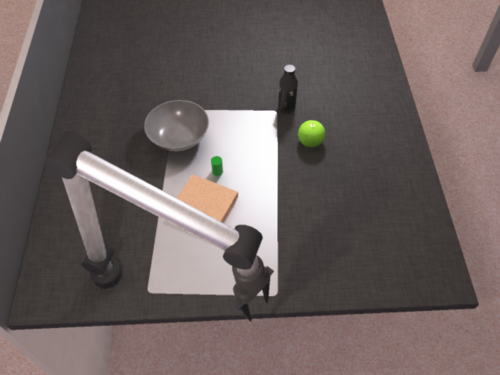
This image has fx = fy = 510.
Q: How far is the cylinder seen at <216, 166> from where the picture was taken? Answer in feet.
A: 4.6
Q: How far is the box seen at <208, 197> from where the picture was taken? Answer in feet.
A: 4.5
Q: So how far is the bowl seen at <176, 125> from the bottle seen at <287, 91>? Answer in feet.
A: 1.1
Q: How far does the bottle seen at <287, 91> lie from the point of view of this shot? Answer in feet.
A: 4.9
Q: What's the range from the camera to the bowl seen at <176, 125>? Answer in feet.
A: 5.0
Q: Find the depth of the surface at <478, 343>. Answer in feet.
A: 6.9
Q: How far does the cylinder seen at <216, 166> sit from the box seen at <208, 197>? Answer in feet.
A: 0.3
